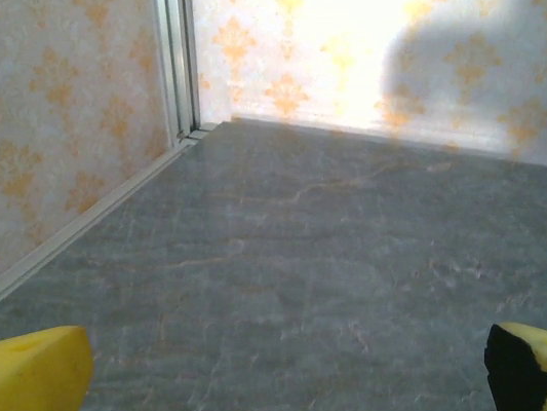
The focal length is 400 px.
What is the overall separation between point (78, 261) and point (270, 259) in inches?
5.48

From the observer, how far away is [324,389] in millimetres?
210

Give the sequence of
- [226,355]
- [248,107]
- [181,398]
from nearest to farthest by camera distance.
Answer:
[181,398] < [226,355] < [248,107]

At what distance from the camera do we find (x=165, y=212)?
350 millimetres

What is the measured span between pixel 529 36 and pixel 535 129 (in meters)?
0.104

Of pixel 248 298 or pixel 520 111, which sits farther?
pixel 520 111

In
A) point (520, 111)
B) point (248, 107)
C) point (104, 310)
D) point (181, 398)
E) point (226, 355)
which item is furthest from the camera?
point (248, 107)

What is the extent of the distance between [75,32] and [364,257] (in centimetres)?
33.7

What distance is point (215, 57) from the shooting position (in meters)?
0.534

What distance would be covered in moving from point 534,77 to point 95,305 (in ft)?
1.561

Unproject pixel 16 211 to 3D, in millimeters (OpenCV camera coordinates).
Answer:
(-225, 5, 354)

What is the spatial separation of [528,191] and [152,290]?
358mm

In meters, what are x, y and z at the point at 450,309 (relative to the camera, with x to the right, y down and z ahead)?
(0.113, 0.067, 0.257)

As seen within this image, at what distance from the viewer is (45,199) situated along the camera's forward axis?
0.381 metres

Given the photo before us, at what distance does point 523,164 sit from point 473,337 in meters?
0.285

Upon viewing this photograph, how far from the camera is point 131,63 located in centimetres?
46.6

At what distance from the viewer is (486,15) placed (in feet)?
1.358

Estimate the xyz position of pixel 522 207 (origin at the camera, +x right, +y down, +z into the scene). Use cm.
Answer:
(22.9, 0.1, 36.4)

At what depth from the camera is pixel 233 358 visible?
0.226m

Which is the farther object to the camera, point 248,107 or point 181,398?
point 248,107

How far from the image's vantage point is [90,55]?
1.325 ft

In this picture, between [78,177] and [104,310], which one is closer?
[104,310]

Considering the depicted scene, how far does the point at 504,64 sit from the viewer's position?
16.96 inches
